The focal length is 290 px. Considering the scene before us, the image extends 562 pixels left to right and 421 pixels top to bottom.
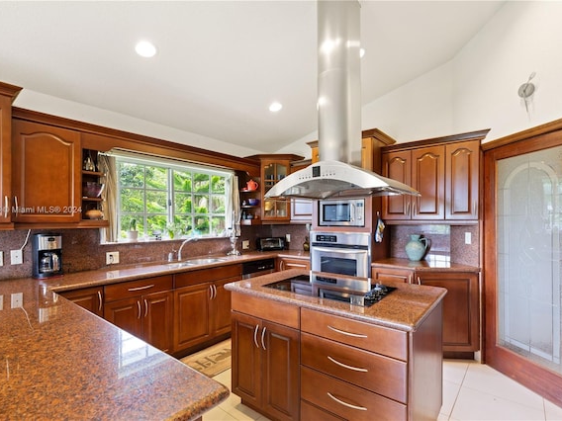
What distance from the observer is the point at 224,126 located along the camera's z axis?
3.76m

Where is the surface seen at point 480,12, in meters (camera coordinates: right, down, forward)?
(1.91, -1.90, 2.87)

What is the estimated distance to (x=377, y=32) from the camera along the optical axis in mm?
2805

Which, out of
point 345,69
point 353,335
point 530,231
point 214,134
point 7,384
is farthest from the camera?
point 214,134

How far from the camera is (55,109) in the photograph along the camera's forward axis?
2.59 metres

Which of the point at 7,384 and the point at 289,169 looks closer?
the point at 7,384

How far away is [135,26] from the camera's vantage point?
2098 millimetres

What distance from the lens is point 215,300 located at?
321 cm

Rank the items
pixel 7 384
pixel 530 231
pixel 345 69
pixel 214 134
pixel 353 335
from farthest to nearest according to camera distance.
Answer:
pixel 214 134
pixel 530 231
pixel 345 69
pixel 353 335
pixel 7 384

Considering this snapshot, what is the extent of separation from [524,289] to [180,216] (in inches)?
144

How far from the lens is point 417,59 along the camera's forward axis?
3.38 meters

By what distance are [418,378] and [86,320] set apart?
1.64m

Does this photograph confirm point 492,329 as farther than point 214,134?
No

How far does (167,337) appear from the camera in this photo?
9.08 feet

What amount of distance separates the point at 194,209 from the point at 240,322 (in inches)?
87.0

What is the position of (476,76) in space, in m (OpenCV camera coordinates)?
(2.09, -1.44, 3.21)

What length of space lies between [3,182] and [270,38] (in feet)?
7.67

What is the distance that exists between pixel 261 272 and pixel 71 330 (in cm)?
272

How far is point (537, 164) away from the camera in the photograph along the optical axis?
2.49 metres

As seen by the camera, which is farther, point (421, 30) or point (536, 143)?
point (421, 30)

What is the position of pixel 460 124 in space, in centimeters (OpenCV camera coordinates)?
(208, -101, 346)

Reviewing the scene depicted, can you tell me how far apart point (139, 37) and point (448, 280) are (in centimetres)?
353

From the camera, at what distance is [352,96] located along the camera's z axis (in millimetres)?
2182
